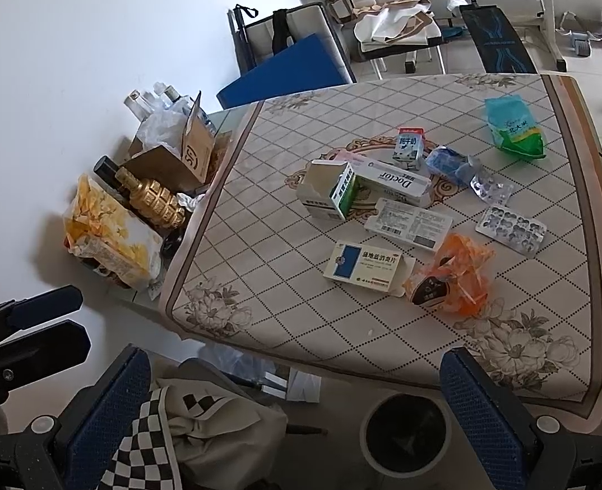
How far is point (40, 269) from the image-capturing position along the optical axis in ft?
2.224

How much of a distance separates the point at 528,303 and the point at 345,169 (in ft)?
1.219

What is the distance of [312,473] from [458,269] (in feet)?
3.268

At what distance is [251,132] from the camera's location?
908 millimetres

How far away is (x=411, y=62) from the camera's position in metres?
1.930

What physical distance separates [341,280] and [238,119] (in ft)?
2.135

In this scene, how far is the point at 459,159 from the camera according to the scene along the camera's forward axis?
56.6 cm

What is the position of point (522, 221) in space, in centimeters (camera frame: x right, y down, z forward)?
(34.7, -3.7, 46.1)

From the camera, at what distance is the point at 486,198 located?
51.6 cm

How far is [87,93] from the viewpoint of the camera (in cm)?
74.8

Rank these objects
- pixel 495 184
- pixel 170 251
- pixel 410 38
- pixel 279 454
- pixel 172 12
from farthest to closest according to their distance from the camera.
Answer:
pixel 410 38, pixel 279 454, pixel 172 12, pixel 170 251, pixel 495 184

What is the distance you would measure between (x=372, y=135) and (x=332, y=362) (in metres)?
0.469

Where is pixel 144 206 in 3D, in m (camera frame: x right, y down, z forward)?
(-0.360, -0.089, 0.736)

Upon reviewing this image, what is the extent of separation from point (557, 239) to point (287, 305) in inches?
18.13

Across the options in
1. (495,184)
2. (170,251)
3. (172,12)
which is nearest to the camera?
(495,184)

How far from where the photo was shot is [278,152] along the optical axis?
808 mm

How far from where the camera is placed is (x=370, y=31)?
143.4cm

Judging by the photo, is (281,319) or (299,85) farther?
(299,85)

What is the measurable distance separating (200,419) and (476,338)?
0.672 metres

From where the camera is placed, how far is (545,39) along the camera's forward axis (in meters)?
1.574

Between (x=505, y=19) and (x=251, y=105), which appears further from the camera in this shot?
(x=505, y=19)

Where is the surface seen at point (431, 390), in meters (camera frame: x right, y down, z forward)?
(0.198, 0.218, 0.463)

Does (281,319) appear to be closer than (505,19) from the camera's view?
Yes
